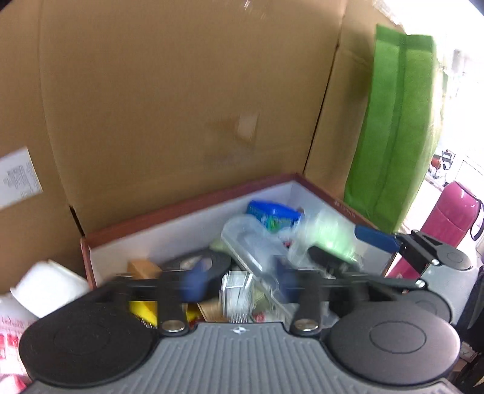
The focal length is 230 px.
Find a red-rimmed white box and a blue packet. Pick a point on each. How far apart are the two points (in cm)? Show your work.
Red-rimmed white box: at (188, 203), depth ≈ 22.7 cm
Blue packet: at (274, 214), depth ≈ 24.7 cm
Difference in the image plane ≈ 9.1 cm
Depth difference = 24.7 - 22.7 = 2.0 cm
Straight-line distance = sqrt(difference in the image plane^2 + depth difference^2) = sqrt(9.1^2 + 2.0^2) = 9.3 cm
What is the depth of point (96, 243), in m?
0.174
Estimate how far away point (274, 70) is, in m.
0.201
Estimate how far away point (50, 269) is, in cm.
13.2
